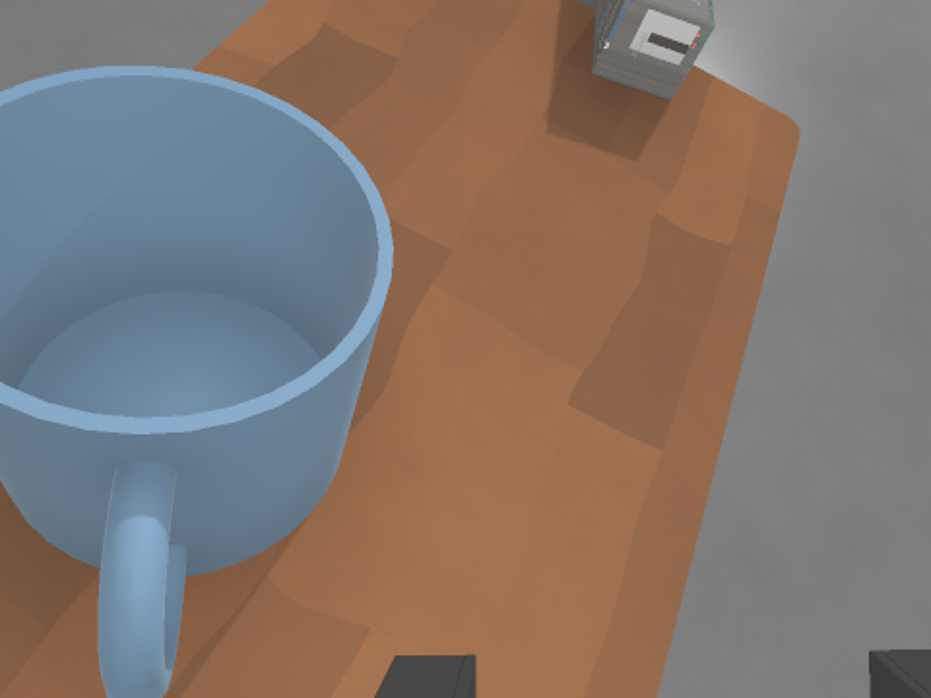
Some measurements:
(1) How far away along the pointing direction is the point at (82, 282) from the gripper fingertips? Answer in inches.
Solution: Approx. 2.8 inches.
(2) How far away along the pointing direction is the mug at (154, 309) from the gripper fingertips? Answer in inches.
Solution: Approx. 3.6 inches.
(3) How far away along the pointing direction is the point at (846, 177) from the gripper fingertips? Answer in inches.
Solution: Approx. 9.3 inches.
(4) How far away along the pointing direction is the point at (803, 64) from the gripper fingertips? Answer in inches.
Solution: Approx. 10.8 inches.
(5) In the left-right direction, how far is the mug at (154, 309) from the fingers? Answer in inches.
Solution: 5.3 inches left, roughly.
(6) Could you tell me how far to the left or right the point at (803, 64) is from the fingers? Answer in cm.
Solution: Looks like 11.1 centimeters right.
